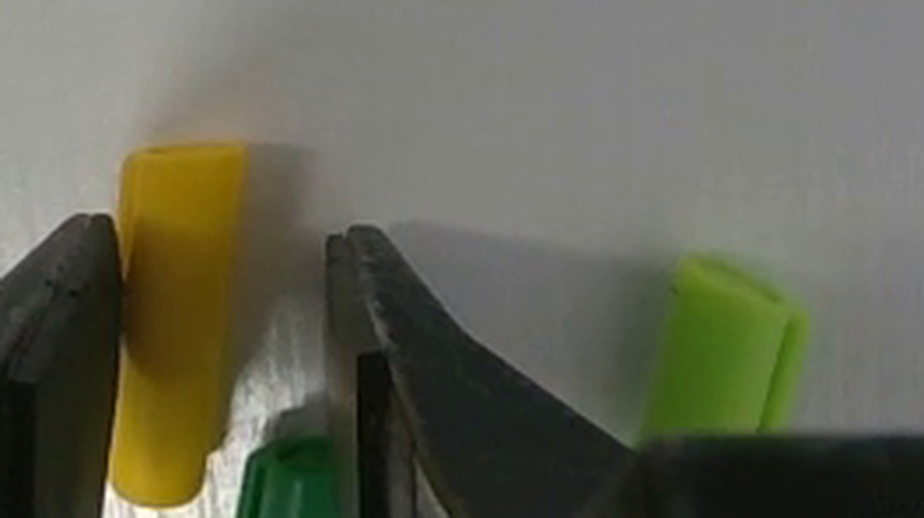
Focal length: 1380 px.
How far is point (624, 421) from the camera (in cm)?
14.8
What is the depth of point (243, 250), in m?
0.153
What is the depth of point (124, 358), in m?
0.149
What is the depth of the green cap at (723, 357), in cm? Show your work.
Actual size ≈ 1.4 cm
Edges: (659, 344), (796, 372)
Size in the image = √((796 − 659)² + (372 − 344)²) = 140 px
Distance from the camera = focal length × actual size / size in the image = 1380 × 1.4 / 140 = 13.8 cm
